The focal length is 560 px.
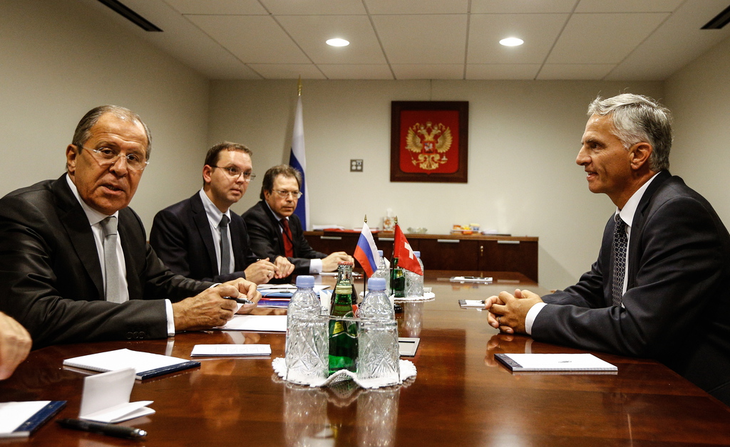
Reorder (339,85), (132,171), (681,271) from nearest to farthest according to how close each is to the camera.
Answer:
1. (681,271)
2. (132,171)
3. (339,85)

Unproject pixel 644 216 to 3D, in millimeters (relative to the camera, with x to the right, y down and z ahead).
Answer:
(874, -21, 1751)

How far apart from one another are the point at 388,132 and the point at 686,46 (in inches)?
126

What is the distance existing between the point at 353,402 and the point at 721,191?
5316 mm

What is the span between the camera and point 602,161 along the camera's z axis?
1.98 metres

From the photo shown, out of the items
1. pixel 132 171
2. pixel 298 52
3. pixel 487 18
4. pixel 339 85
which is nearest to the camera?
pixel 132 171

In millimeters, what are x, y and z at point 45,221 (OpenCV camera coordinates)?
(-983, -8, 1719)

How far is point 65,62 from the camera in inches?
170

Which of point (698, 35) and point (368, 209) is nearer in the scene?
point (698, 35)

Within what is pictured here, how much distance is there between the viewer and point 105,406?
0.97 m

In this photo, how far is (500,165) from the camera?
6.71 metres

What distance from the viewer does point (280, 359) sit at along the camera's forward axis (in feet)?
4.58

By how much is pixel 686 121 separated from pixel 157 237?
5.47 m

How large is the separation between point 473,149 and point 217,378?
5.87m

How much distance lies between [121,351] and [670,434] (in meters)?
1.22

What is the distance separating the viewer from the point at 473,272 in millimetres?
4109

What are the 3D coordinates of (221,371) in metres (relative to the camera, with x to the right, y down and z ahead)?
(-0.33, 0.34, 1.29)

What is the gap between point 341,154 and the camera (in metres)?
6.90

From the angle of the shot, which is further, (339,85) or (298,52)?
(339,85)

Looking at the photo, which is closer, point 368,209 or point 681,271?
point 681,271

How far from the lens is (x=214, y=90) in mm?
7031

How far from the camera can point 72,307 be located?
1555 mm

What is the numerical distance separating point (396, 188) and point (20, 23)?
13.7 feet
